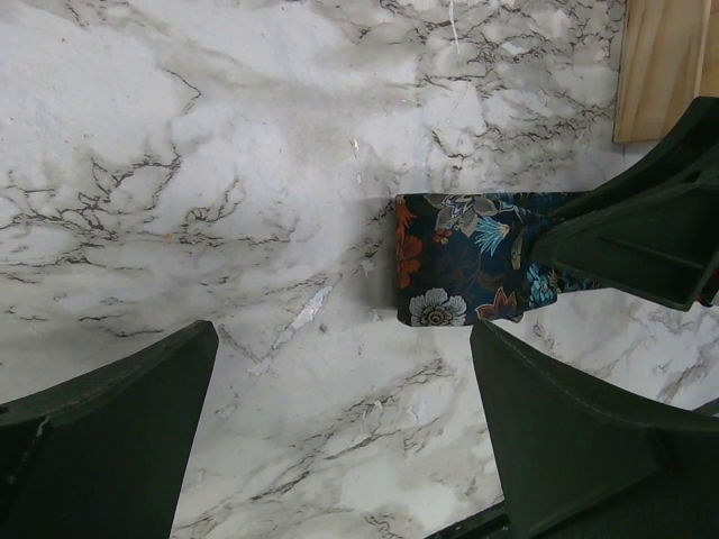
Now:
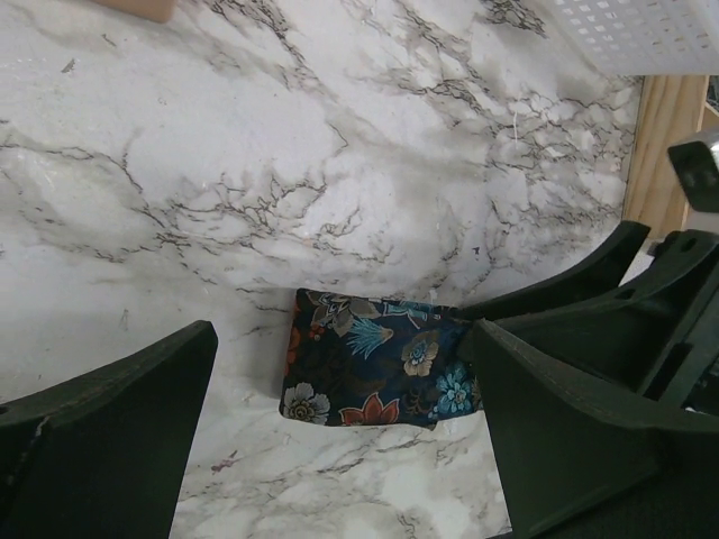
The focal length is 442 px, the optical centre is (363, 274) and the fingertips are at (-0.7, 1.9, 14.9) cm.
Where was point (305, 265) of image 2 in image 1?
[174, 269]
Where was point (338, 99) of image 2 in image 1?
[170, 29]
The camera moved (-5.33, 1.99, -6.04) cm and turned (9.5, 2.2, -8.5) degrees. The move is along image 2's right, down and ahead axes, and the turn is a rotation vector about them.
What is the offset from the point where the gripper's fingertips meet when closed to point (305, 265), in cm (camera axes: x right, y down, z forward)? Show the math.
Match in image 1: (174, 269)
Lens distortion: small
Without the rotation = (174, 269) rotated by (-9.5, -2.2, 8.5) degrees = (150, 313)
Disparity in x = 150 − 305 = -155 px
Pixels from centre = 150 − 363 = -213 px
Depth = (focal length × move right − pixels from centre × move ahead) / disparity = (442 × (-5.33) − (-213) × (-6.04)) / (-155) = (-2355.86 − 1286.52) / (-155) = -3642.38 / (-155) = 23.5 cm
Right of the camera = (x − centre x) × depth / focal length = (305 − 363) × 23.5 / 442 = -3.1 cm
Down from the camera = (y − centre y) × depth / focal length = (265 − 274) × 23.5 / 442 = -0.5 cm
From the fingertips = (right, down, depth) − fingertips = (-3.1, -0.5, 23.5) − (-0.7, 1.9, 14.9) = (-2.4, -2.4, 8.6) cm
Is that point where the fingertips would close? no
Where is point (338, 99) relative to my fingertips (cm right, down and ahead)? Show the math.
Match in image 1: (170, 29)
Lens distortion: small
Without the rotation = (170, 29) rotated by (-9.5, -2.2, 8.5) degrees = (196, 90)
Disparity in x = 196 − 338 = -142 px
Pixels from centre = 196 − 363 = -167 px
Depth = (focal length × move right − pixels from centre × move ahead) / disparity = (442 × (-5.33) − (-167) × (-6.04)) / (-142) = (-2355.86 − 1008.68) / (-142) = -3364.54 / (-142) = 23.7 cm
Right of the camera = (x − centre x) × depth / focal length = (338 − 363) × 23.7 / 442 = -1.3 cm
Down from the camera = (y − centre y) × depth / focal length = (99 − 274) × 23.7 / 442 = -9.4 cm
From the fingertips = (right, down, depth) − fingertips = (-1.3, -9.4, 23.7) − (-0.7, 1.9, 14.9) = (-0.6, -11.3, 8.8) cm
Is that point where the fingertips would close? no
